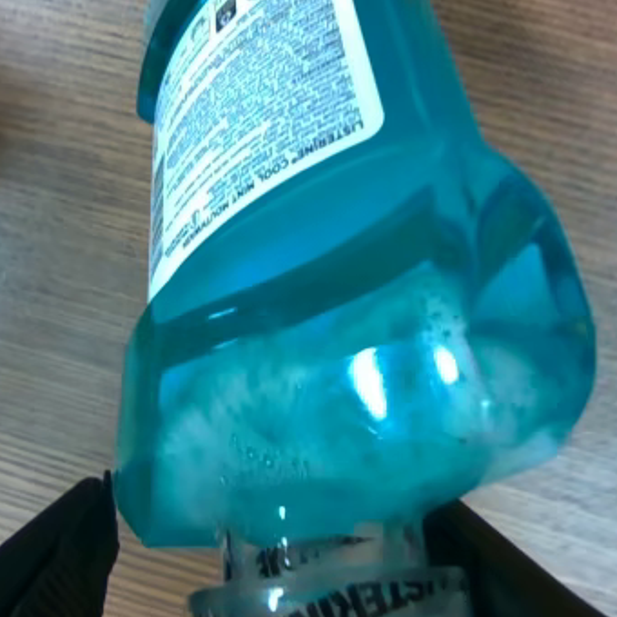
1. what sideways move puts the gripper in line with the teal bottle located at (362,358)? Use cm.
Right: 1.2 cm.
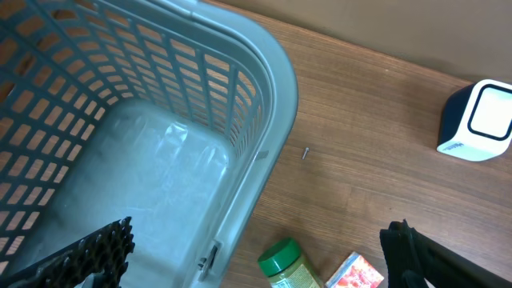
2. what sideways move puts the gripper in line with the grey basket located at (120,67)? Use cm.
Left: 18.2 cm.
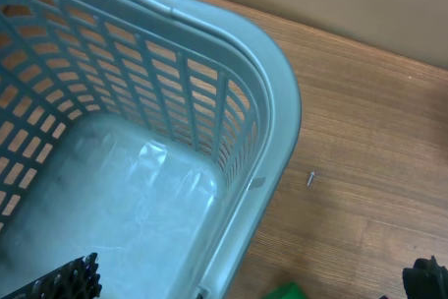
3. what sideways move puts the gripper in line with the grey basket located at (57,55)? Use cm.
Left: 19.6 cm.
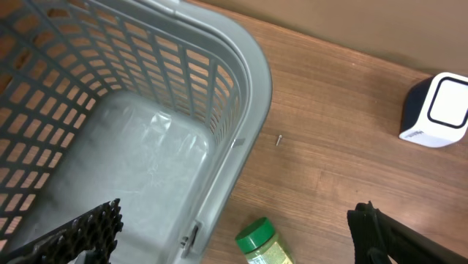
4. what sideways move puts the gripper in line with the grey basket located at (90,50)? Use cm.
Left: 20.1 cm.
